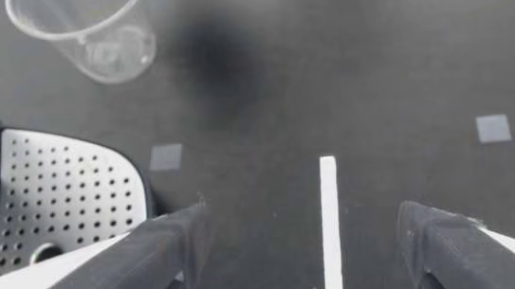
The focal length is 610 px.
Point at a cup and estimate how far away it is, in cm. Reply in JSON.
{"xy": [82, 7], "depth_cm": 42.8}
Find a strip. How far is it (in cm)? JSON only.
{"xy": [332, 253], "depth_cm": 34.9}
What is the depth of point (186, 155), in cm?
38.9
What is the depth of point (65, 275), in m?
0.078
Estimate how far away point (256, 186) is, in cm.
37.4
